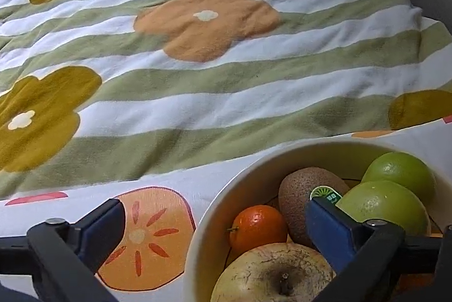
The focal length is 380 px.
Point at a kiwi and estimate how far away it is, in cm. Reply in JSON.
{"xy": [296, 187], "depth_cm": 22.9}
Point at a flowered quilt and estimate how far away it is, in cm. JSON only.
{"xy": [184, 48], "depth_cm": 68.7}
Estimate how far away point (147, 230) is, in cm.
25.9
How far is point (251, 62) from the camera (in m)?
0.658
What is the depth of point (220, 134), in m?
0.559
